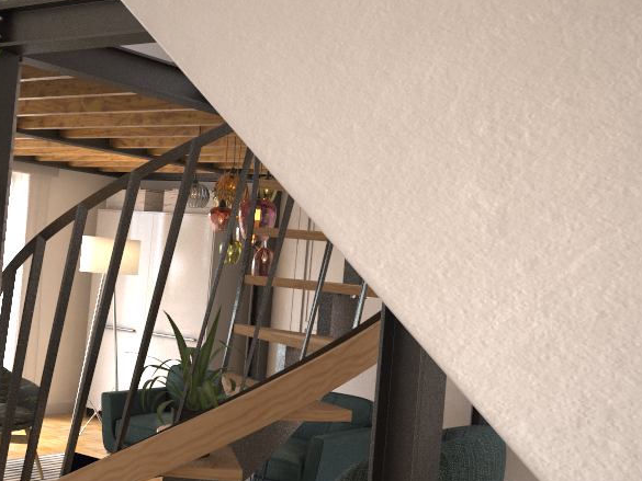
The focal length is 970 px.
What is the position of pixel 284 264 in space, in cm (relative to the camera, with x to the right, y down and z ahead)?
(-33, 22, 875)

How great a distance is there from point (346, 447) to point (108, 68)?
10.1ft

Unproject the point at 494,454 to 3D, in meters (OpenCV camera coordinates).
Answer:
(0.77, 0.95, 4.34)

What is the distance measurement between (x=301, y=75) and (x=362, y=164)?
0.22ft

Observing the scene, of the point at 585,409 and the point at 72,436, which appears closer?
the point at 585,409

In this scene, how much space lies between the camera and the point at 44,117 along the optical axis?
246 inches

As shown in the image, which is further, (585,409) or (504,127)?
(504,127)

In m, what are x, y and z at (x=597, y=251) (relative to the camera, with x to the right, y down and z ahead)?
(0.12, 0.00, 0.44)

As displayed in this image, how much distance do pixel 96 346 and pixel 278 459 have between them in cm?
278

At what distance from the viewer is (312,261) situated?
8568mm

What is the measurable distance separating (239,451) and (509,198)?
361 centimetres

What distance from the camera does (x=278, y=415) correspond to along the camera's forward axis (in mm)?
3489

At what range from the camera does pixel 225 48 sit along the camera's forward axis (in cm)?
58

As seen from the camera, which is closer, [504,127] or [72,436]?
[504,127]

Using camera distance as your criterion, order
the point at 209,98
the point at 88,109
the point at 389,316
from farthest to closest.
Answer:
1. the point at 88,109
2. the point at 389,316
3. the point at 209,98

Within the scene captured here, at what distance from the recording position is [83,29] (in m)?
3.38

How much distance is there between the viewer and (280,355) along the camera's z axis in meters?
4.05

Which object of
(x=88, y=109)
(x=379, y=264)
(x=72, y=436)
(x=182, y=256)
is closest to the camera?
(x=379, y=264)

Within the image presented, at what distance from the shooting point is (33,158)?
28.8 feet

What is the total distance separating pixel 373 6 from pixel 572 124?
13 cm

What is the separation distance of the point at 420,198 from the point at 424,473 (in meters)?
2.12

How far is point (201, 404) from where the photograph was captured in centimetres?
374

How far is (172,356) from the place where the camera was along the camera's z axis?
866cm
